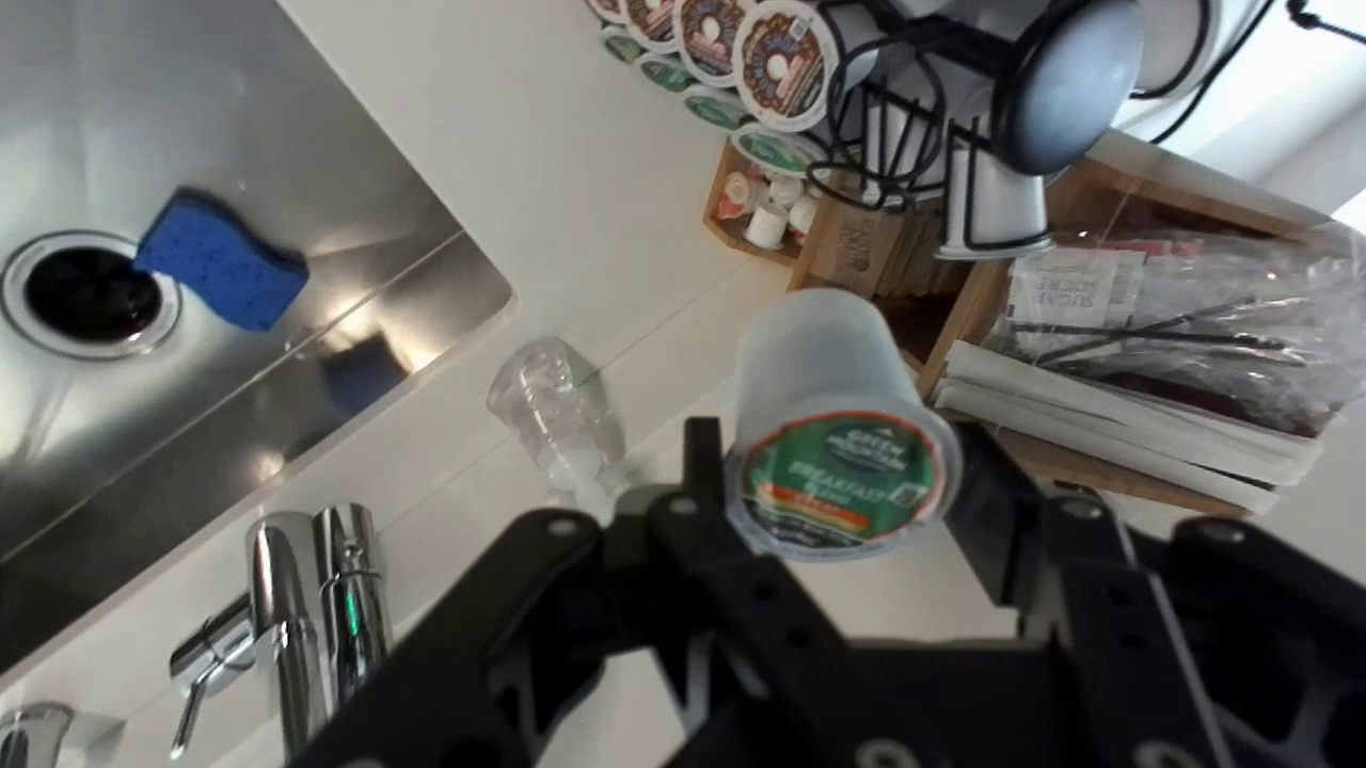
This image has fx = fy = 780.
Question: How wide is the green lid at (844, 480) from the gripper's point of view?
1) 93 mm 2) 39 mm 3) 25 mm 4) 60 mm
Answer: 2

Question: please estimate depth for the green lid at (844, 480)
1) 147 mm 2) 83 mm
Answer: 1

